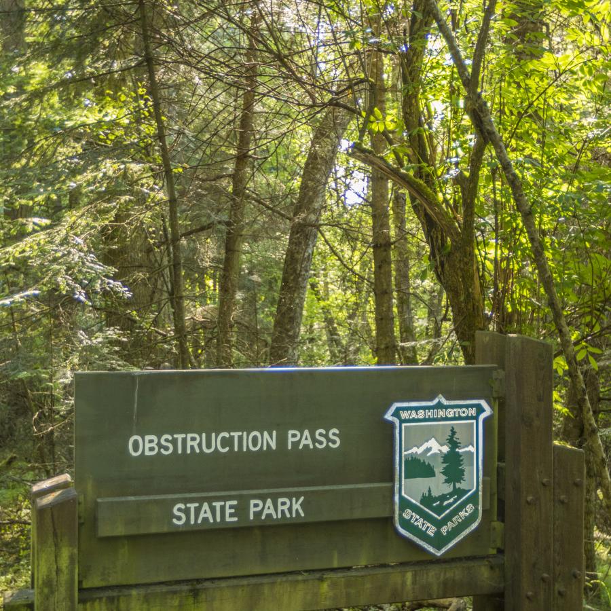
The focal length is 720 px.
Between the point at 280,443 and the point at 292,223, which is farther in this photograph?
the point at 292,223

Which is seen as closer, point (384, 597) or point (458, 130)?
point (384, 597)

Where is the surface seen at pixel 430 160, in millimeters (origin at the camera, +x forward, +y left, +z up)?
(5070, -879, 1017)

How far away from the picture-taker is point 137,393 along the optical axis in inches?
109

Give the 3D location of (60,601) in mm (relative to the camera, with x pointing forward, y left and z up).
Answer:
(2600, 880, -1063)

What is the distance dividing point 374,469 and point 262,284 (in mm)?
10714

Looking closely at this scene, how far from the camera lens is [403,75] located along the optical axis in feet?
17.2

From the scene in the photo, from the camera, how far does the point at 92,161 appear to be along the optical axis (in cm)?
882

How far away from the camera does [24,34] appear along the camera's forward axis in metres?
9.45

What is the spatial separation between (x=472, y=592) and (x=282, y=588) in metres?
0.89

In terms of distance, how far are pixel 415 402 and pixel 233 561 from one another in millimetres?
1001

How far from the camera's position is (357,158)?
4.93m

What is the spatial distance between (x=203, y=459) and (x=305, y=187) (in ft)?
21.9

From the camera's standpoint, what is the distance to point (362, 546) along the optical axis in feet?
9.93

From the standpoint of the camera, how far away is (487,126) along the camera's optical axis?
12.9 ft

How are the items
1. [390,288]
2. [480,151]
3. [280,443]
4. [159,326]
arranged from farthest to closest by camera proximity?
[159,326] > [390,288] > [480,151] > [280,443]

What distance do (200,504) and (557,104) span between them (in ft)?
13.4

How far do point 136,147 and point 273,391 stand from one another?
21.9ft

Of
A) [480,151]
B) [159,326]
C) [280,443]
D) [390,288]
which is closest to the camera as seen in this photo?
[280,443]

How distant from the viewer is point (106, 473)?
107 inches

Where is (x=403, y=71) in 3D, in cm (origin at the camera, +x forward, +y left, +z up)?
(521, -71, 169)

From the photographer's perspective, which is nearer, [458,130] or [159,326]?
[458,130]

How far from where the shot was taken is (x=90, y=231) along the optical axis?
7914 mm
